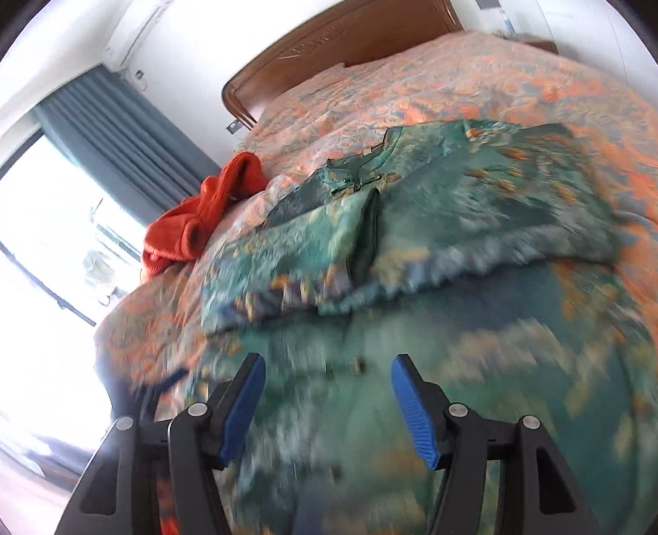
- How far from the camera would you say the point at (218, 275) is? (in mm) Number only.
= 461
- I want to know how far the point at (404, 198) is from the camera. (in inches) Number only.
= 12.0
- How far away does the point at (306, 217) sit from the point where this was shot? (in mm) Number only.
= 363
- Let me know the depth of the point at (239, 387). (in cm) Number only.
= 8.5
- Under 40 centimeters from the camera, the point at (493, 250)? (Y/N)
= Y.
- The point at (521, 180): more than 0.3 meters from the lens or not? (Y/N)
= N.
